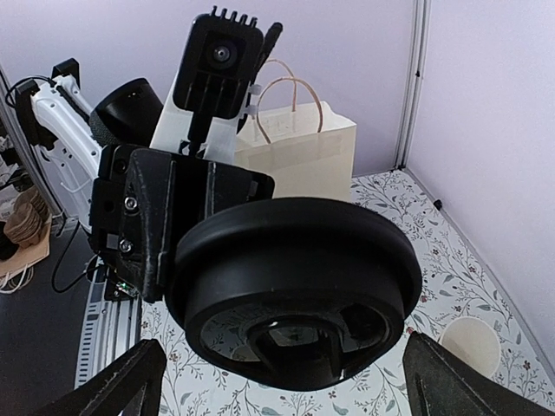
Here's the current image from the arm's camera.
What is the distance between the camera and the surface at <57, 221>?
I'd say 27.9 in.
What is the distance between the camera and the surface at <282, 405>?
I'd say 14.8 in.
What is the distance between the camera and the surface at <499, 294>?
I'd say 18.5 in.
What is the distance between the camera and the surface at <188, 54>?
I'd say 4.8 in.
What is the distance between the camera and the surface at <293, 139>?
I'd say 16.6 in.
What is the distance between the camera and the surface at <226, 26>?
I'd say 4.6 in.
